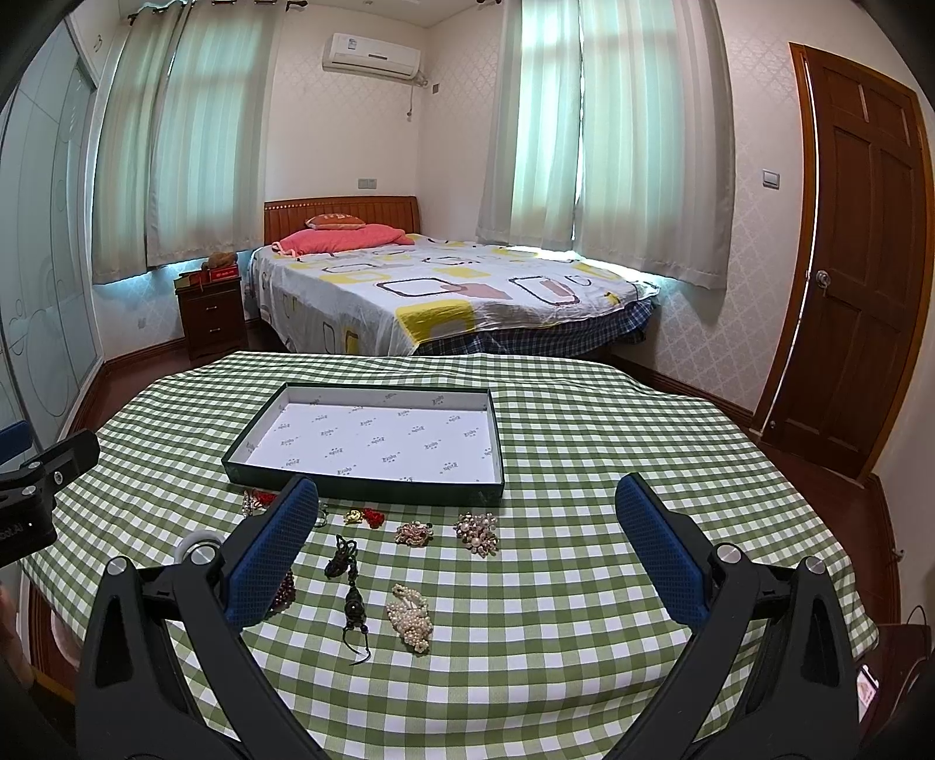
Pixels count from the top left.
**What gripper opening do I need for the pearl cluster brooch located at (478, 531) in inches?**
1.6 inches

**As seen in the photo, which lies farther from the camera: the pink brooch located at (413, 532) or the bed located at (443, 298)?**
The bed

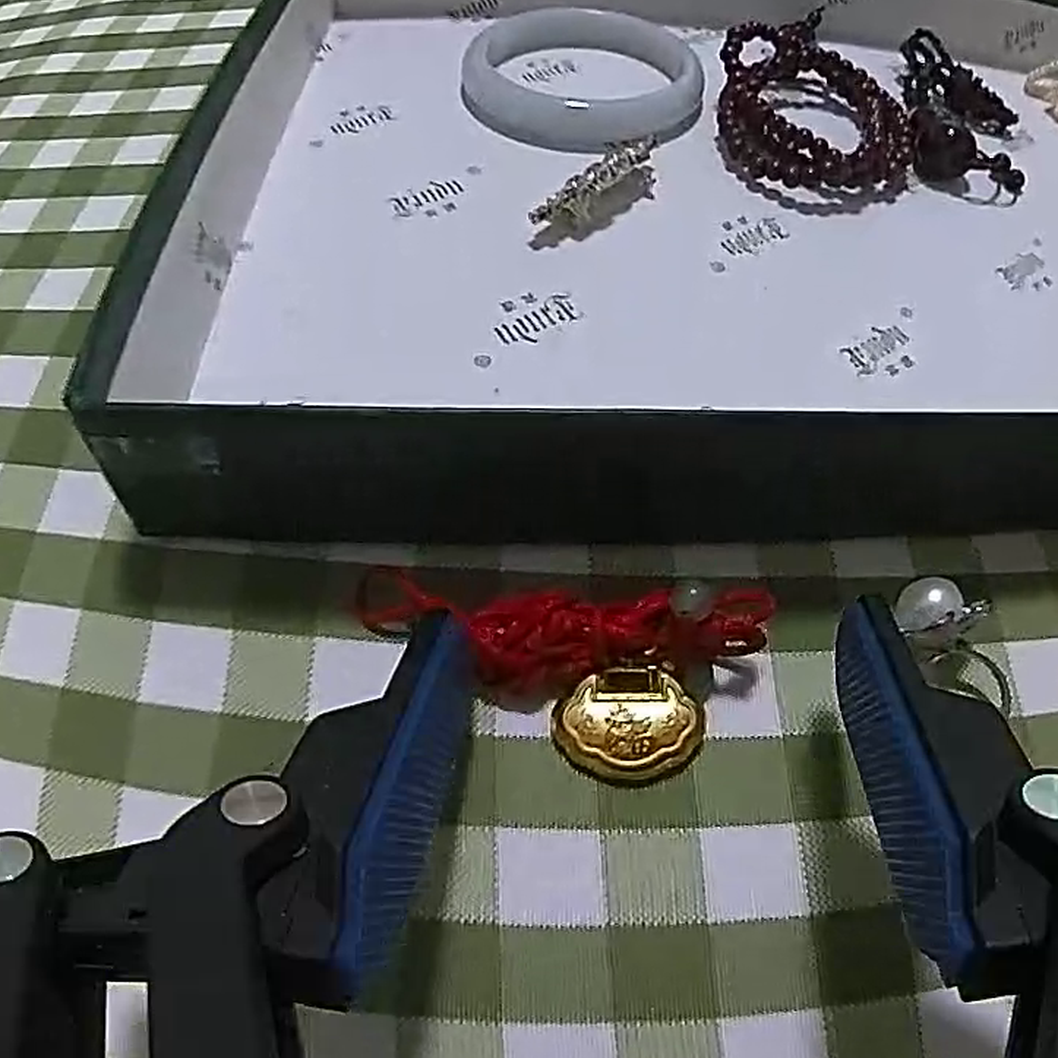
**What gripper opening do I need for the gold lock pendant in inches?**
0.9 inches

